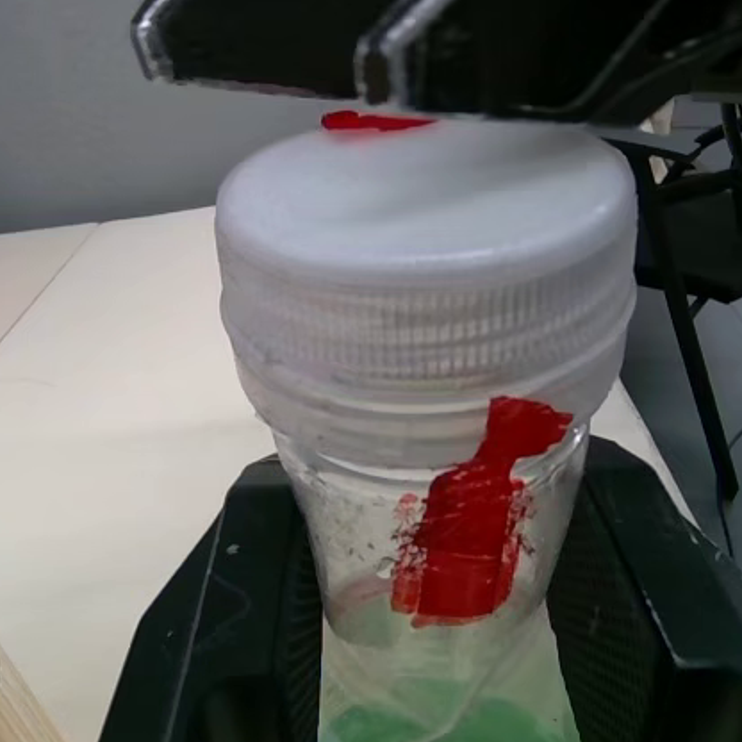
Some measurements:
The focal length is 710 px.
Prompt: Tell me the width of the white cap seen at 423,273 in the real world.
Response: Approx. 3.5 cm

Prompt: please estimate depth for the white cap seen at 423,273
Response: Approx. 5.2 cm

